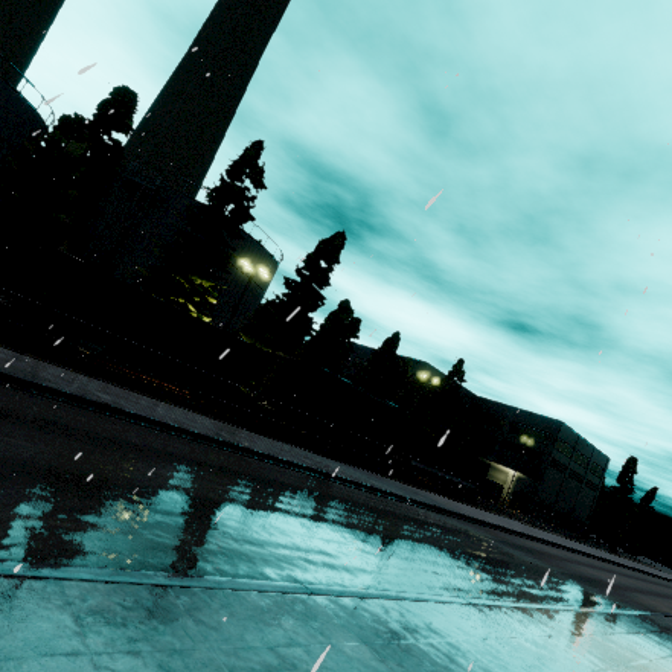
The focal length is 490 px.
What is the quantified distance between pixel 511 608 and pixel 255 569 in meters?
7.46

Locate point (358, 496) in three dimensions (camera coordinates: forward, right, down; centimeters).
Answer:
(2225, 117, 741)

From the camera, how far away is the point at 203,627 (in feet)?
18.6

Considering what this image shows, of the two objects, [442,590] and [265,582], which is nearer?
[265,582]

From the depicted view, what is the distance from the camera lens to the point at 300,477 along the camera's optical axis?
2056 cm

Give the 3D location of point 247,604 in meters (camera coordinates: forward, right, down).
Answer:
(6.64, -1.14, 3.62)

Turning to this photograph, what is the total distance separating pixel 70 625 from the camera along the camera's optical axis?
4.82m

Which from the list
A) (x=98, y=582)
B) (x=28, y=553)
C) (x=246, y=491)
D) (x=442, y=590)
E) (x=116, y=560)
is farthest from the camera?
(x=246, y=491)

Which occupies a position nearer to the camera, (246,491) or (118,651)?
(118,651)

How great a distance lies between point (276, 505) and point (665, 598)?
39.8 m

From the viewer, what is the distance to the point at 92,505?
8.68 meters

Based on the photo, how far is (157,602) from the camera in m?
5.81

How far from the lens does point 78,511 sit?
821cm

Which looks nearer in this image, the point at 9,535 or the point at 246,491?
the point at 9,535

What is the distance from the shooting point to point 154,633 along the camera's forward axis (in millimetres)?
5195

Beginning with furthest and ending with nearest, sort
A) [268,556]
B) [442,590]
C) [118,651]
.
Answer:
[442,590]
[268,556]
[118,651]

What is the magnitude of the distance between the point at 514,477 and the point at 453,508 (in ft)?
121

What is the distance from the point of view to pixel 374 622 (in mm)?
7706

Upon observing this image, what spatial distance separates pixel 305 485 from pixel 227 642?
45.5ft

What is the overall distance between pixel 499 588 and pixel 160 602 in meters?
12.9

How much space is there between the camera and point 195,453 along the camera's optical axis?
16.6m

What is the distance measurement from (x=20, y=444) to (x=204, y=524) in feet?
13.1

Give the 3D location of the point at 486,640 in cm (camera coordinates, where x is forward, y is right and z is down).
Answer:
(896, 291, 584)
